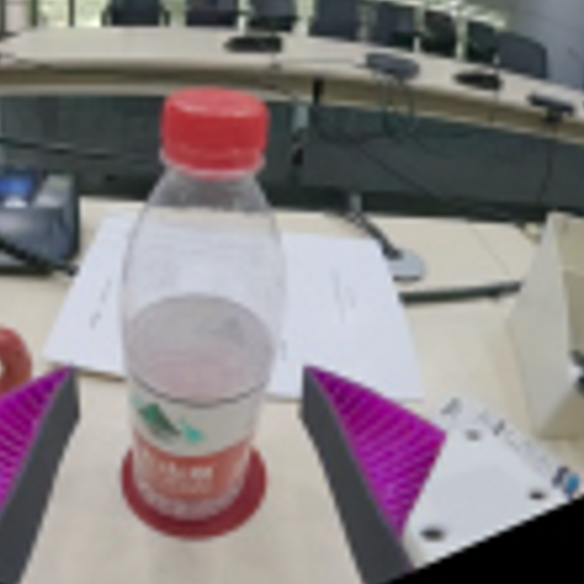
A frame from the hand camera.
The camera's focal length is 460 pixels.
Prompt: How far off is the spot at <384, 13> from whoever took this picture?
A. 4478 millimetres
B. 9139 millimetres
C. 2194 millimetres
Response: A

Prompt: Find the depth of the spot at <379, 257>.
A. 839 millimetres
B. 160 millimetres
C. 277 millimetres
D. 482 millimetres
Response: D

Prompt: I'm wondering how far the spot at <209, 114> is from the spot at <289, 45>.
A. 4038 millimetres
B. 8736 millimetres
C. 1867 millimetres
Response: C

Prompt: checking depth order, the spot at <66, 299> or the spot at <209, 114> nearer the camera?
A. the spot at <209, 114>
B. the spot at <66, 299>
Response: A

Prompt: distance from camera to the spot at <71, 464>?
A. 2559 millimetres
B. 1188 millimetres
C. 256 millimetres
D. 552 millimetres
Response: C

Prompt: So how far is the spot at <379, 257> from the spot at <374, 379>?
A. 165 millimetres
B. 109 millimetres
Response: A

